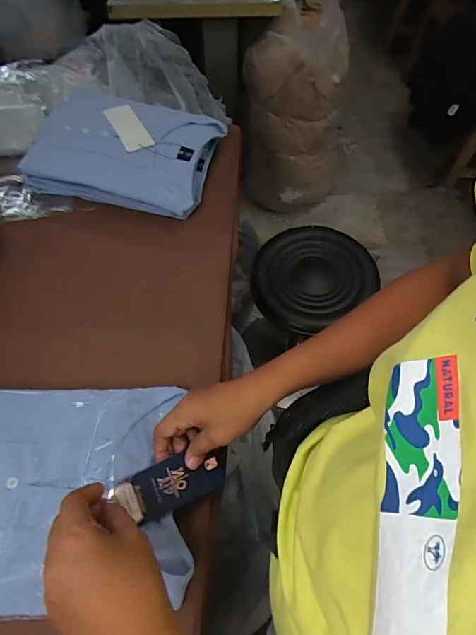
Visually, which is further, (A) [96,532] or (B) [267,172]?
(B) [267,172]

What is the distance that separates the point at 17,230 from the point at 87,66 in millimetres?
467

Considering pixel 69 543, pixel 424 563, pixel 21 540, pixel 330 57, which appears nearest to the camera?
pixel 424 563

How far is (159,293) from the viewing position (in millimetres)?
566

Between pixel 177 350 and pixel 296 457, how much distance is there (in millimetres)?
234

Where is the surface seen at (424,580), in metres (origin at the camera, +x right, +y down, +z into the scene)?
(0.073, 0.103, 0.158)

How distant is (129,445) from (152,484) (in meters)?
0.06

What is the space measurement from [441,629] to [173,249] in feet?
1.76

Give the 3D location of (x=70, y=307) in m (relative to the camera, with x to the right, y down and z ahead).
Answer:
(-0.226, -0.014, 0.543)

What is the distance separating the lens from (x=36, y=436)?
1.385 ft

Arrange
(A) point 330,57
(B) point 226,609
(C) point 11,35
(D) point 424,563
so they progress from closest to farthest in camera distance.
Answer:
(D) point 424,563 → (B) point 226,609 → (A) point 330,57 → (C) point 11,35

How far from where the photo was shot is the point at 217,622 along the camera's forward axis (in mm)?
530

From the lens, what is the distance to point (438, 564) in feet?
0.52

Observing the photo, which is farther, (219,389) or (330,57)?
(330,57)

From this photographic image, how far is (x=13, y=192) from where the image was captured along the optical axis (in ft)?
2.11

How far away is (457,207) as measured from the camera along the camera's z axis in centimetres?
180.7

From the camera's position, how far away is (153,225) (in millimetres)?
625

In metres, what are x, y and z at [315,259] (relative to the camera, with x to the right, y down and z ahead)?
(0.198, -0.149, 1.035)

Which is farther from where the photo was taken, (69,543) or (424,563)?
(69,543)

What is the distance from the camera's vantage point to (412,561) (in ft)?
0.55

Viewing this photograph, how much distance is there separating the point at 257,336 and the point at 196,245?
997mm

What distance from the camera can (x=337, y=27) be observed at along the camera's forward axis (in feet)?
3.74

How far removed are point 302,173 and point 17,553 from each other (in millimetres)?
1469
